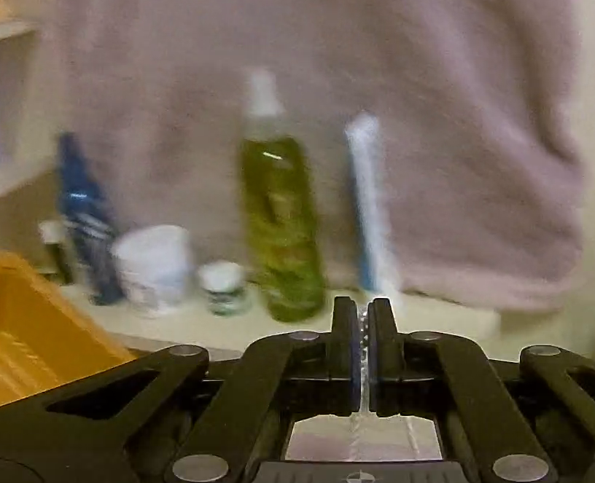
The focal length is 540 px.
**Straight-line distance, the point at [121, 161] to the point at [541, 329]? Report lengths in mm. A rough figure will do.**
373 mm

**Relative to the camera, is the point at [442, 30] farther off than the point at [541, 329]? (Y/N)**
N

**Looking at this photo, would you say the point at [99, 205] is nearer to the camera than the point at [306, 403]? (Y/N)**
N

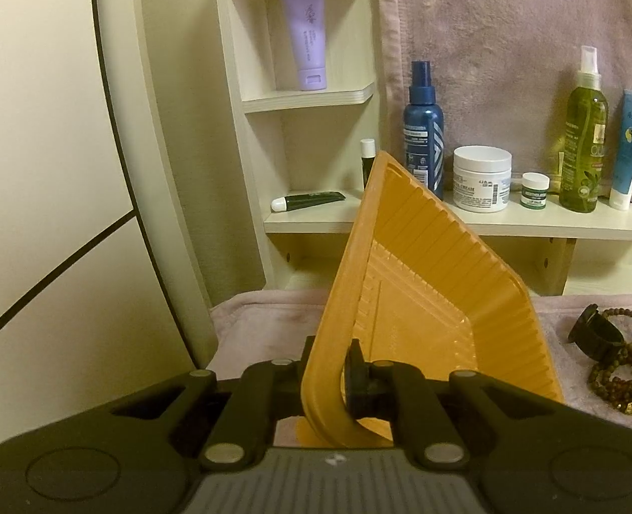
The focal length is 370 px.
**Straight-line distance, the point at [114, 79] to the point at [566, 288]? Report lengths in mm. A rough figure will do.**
637 mm

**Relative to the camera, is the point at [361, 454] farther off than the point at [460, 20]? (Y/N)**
N

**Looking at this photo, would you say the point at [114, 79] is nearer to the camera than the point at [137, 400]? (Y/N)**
N

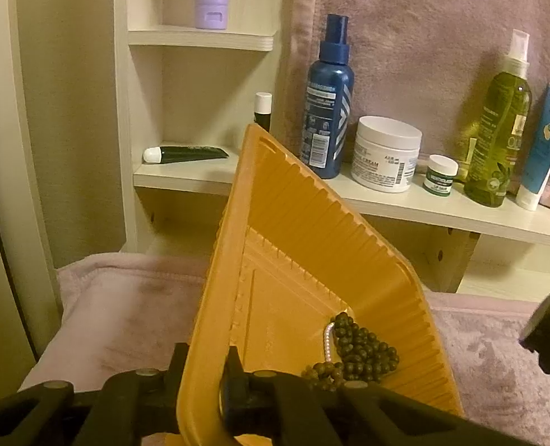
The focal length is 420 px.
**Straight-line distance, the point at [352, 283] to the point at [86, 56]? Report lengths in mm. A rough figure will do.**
369 mm

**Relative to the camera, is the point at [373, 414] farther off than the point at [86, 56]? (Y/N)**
N

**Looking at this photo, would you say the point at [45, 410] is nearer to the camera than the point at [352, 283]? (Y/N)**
Y

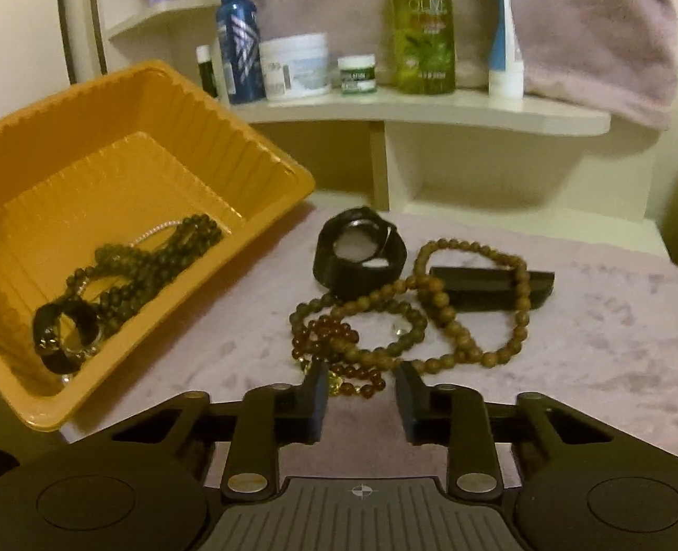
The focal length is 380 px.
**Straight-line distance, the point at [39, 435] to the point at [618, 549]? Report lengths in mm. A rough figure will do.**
239 mm

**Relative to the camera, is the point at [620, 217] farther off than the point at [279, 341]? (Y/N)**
Y

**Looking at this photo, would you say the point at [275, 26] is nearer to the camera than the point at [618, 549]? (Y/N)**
N

